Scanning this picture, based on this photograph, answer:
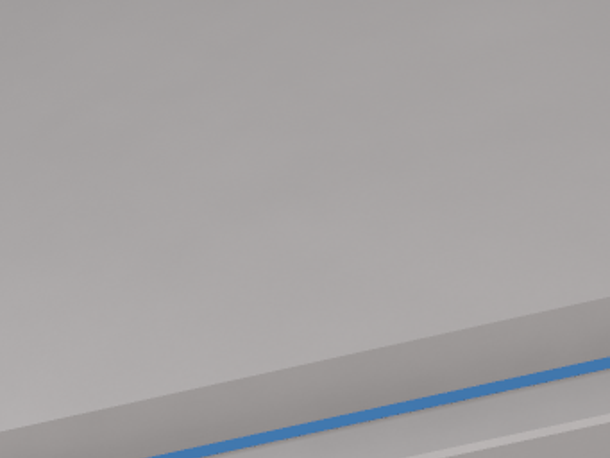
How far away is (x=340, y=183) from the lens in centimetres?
23.7

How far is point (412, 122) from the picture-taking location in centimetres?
24.8

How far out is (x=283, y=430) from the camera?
367 mm

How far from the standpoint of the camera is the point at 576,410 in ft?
0.656

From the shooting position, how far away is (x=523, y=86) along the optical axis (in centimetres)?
25.0
